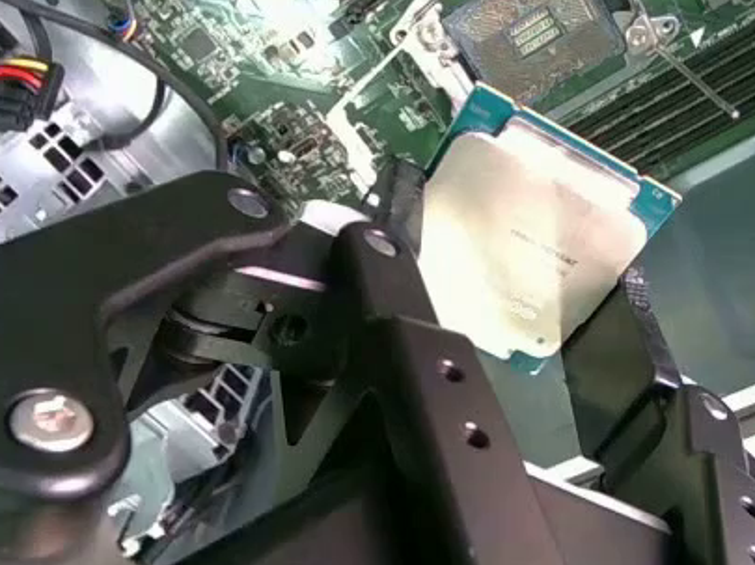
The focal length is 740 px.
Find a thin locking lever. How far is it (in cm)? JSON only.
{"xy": [701, 84], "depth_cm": 31.2}
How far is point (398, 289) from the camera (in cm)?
10.2
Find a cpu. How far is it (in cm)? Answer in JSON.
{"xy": [535, 237], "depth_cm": 14.3}
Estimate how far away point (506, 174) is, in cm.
13.6
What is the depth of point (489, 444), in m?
0.079
